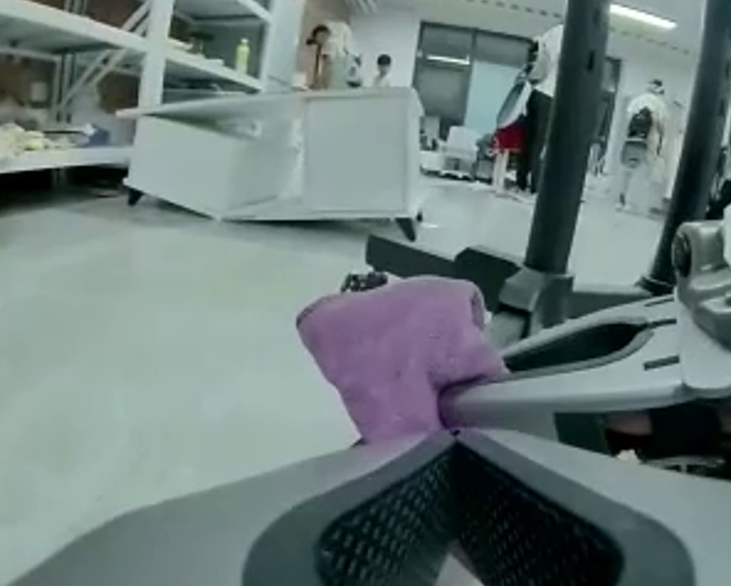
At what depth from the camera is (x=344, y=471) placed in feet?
0.298

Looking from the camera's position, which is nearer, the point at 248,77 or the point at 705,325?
the point at 705,325

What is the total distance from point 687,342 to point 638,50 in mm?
6294

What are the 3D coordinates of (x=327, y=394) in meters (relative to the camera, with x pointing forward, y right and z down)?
(0.395, -0.042, 0.107)

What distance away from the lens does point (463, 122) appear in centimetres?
506.8

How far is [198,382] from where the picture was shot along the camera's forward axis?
0.394 metres

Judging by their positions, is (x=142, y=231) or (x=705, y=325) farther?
(x=142, y=231)

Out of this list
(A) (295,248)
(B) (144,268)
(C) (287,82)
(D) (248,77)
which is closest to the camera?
(B) (144,268)

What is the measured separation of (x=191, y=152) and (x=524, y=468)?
1.262m

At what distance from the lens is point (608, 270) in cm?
99.7

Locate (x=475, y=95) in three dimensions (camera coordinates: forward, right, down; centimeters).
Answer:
(488.0, 155.8, -294.7)

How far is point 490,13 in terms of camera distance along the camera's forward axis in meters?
4.407

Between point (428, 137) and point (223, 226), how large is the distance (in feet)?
16.025

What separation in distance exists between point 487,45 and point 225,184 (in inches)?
208.69

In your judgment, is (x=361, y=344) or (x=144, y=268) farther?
(x=144, y=268)

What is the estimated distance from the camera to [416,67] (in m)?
4.944

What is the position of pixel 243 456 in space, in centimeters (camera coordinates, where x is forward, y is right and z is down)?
(30.6, -10.5, 13.6)

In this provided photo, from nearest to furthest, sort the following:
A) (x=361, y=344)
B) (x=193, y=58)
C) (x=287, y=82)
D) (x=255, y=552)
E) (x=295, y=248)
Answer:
1. (x=255, y=552)
2. (x=361, y=344)
3. (x=295, y=248)
4. (x=193, y=58)
5. (x=287, y=82)

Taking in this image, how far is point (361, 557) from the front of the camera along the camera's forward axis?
0.246 feet

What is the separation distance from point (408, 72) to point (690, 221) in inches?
221.65

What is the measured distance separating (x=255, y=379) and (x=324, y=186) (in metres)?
0.742

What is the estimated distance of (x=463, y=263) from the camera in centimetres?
45.5

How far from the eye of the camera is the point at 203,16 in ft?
6.547
